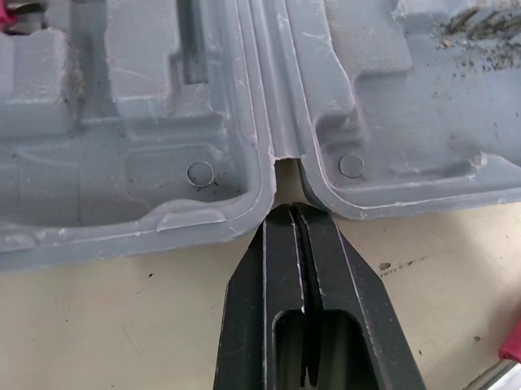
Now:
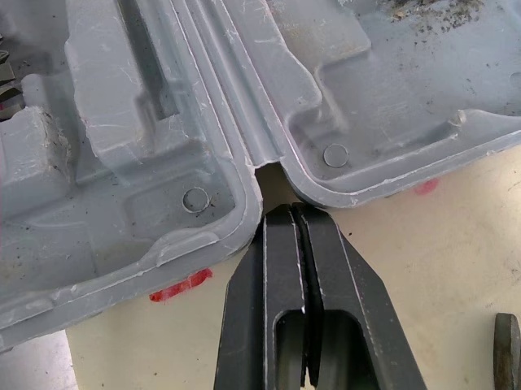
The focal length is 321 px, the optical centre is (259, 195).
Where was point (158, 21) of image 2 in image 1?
out of view
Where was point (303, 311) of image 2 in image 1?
on the gripper
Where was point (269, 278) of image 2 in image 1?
on the gripper
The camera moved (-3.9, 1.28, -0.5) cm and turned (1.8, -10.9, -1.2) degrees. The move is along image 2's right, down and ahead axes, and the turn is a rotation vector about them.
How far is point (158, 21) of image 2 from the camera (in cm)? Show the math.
Match in image 1: out of view, so can't triangulate
Depth: about 10.2 cm
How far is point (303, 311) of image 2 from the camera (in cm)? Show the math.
Match in image 1: it moves with the camera, so can't triangulate
Depth: about 5.8 cm
